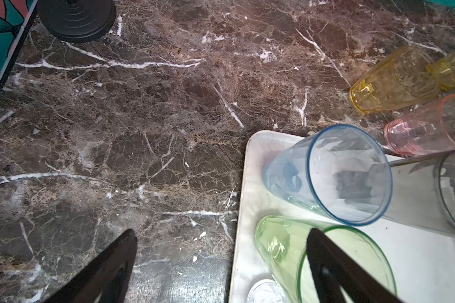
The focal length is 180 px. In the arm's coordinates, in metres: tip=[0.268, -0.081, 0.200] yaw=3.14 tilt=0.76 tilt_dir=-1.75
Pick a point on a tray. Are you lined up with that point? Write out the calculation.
Tray: at (246, 202)
Going straight down, the gripper lands at: (200, 206)
Offset right in the image ~ 0.070 m
Offset up in the image ~ 0.006 m
Image right, in the arm's axes = (cos(yaw), sin(yaw)) = (cos(3.14), sin(3.14)) = (-1.000, 0.002)
Image up, in the arm's axes = (-sin(yaw), cos(yaw)) = (-0.002, -1.000)
Move = offset right * image right + offset up * image up = 0.070 * (-1.000, 0.002) + 0.006 * (-0.002, -1.000) = (-0.070, -0.006) m
Target = tip + move = (0.268, -0.081) + (-0.070, -0.006) = (0.198, -0.087) m
Length of the move = sqrt((-0.070)**2 + (-0.006)**2) = 0.070 m
Lined up (within 0.02 m)? 0.070 >= 0.02, so no
